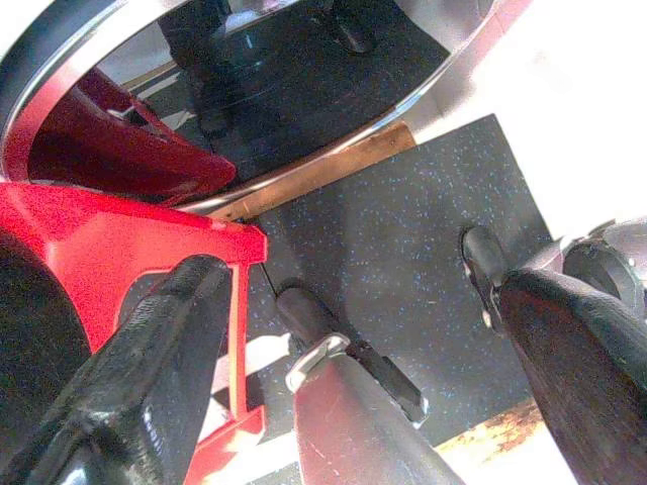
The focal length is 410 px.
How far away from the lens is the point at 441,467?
6.60 inches

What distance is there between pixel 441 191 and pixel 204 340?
26.75 inches

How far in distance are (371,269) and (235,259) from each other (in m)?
0.258

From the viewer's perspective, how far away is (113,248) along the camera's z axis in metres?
0.302

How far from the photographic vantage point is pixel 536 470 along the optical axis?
73.3cm

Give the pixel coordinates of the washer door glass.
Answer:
[284,82]

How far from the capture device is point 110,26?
0.170m

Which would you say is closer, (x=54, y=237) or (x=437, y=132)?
(x=54, y=237)

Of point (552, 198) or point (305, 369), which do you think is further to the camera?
point (552, 198)

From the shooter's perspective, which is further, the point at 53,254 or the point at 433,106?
the point at 433,106

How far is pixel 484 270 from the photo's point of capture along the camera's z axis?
26.14 inches

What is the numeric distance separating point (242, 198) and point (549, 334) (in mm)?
710

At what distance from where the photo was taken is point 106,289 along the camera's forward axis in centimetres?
28.1

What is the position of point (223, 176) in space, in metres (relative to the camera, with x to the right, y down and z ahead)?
(-0.160, -0.101, 0.638)

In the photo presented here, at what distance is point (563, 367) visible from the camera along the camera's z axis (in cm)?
7.7

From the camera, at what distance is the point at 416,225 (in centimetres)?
70.5

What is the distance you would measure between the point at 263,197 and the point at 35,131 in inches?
21.64

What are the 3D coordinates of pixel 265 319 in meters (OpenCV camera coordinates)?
(-0.103, 0.131, 0.686)
